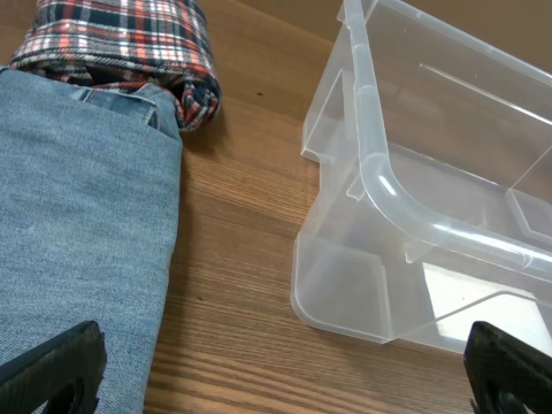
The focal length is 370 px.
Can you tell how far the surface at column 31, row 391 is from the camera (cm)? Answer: 7.0 cm
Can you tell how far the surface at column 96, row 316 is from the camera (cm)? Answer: 17.3 cm
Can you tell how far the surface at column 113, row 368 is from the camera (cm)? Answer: 16.4 cm
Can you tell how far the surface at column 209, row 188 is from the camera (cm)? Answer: 29.8 cm
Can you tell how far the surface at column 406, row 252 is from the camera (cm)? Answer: 18.1 cm
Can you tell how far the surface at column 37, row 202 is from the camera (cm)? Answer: 19.3 cm
